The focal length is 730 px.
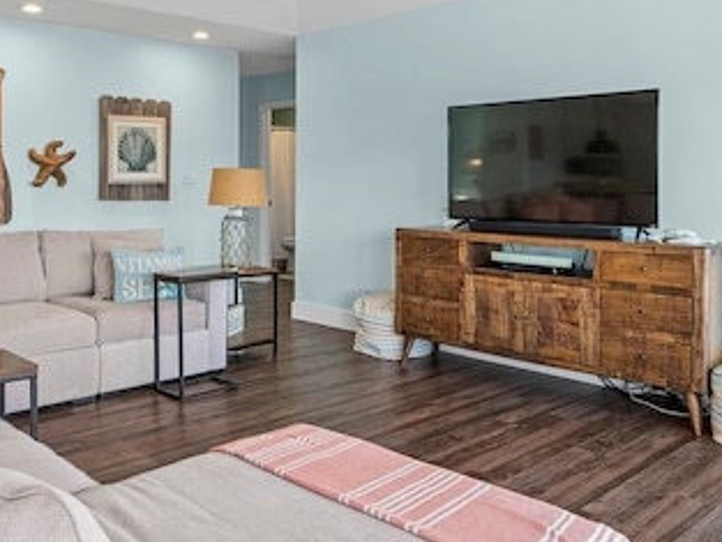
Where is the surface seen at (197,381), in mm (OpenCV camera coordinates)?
(-1017, 676, 4500)

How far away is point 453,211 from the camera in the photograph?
501 cm

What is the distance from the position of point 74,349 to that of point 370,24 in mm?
3388

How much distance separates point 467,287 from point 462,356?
873 millimetres

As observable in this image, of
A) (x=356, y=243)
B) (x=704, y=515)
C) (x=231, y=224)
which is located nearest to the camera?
(x=704, y=515)

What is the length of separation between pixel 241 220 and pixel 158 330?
101cm

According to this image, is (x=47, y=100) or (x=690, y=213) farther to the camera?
(x=47, y=100)

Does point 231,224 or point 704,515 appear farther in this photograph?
point 231,224

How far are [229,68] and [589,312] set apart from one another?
12.9ft

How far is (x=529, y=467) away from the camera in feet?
11.3

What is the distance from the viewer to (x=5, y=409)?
3.50 metres

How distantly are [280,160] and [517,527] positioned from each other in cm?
839

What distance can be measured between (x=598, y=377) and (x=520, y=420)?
2.62ft

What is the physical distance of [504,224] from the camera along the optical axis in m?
4.76

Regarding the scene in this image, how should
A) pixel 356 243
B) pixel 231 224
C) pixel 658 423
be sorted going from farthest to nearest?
pixel 356 243 > pixel 231 224 > pixel 658 423

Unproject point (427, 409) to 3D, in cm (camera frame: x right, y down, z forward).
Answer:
(33, 73, 419)

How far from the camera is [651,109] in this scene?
13.4 ft

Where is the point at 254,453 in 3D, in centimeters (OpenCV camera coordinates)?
(-30, 49, 205)

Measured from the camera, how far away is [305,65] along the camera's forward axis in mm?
6167

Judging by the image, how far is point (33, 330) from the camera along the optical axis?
368cm

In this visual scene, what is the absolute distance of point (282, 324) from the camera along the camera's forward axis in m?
6.33

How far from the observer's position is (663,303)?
399 centimetres

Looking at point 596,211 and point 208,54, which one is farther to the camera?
point 208,54
